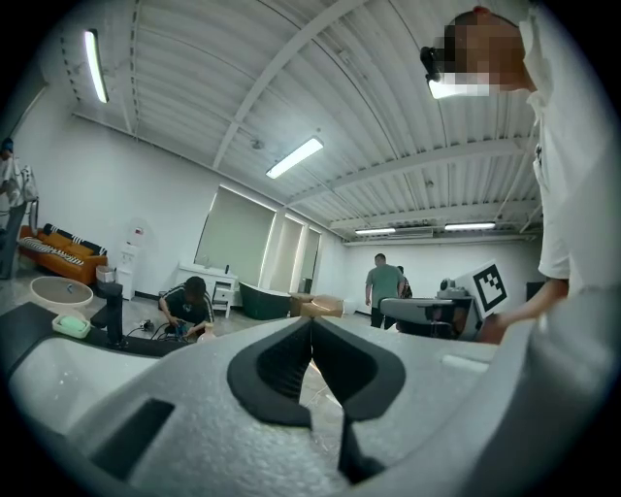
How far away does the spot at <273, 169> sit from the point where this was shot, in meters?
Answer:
Seen from the camera, the spot at <273, 169> lies at a depth of 2.137m.
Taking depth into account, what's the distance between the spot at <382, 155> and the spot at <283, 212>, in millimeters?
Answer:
The segment joining the spot at <382, 155> and the spot at <283, 212> has a length of 2767mm.
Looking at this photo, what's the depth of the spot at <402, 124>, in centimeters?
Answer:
The spot at <402, 124> appears at a camera distance of 128.5cm.
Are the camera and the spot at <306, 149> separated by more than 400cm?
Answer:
No
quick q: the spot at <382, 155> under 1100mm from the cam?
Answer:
No
